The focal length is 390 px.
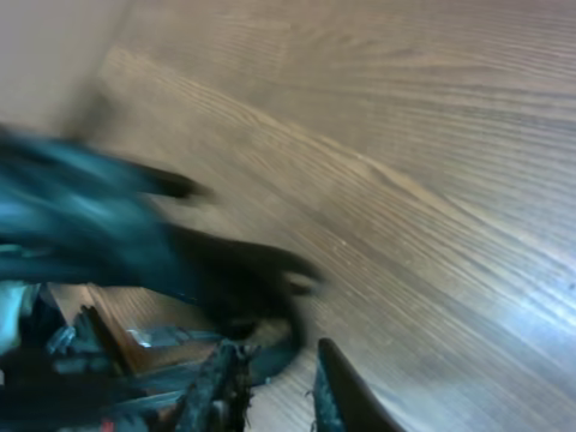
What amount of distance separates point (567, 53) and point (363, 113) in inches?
7.00

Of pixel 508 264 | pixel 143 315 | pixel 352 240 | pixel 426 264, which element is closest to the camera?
pixel 508 264

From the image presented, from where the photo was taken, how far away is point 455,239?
12.72 inches

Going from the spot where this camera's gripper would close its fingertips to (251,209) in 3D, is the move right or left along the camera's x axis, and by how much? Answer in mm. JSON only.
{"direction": "left", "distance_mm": 42}

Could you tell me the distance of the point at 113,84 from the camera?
2.452ft

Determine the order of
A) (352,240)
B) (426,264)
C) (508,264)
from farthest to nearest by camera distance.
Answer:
1. (352,240)
2. (426,264)
3. (508,264)

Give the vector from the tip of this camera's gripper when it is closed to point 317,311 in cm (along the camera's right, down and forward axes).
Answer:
(2.9, 5.7, 28.1)

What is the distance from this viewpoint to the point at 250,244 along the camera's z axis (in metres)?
0.445

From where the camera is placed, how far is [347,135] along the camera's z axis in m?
0.412

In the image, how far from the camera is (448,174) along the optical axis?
34.1cm

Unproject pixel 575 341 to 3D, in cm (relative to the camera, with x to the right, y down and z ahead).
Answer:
(19.5, 8.5, 26.2)

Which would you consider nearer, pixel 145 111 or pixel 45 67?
pixel 145 111

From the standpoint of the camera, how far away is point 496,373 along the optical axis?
11.11 inches

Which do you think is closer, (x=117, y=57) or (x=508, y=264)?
(x=508, y=264)

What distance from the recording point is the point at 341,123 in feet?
1.378

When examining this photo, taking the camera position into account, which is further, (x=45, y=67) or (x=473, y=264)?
(x=45, y=67)

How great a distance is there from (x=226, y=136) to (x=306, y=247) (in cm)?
20.9

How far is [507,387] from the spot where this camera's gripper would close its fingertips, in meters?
0.255

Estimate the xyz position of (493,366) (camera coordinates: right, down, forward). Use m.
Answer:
(0.151, 0.110, 0.284)

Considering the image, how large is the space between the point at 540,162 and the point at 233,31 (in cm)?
45.5

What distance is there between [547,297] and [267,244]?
0.857 feet

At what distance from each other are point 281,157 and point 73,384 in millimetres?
324

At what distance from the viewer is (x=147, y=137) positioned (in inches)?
24.64

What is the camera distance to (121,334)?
1.727 ft

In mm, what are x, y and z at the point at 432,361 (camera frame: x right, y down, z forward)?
(114, 115, 308)

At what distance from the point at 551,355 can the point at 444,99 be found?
229 millimetres

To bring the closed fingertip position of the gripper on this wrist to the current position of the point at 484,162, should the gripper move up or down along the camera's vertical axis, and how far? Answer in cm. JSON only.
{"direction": "up", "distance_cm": 7.9}
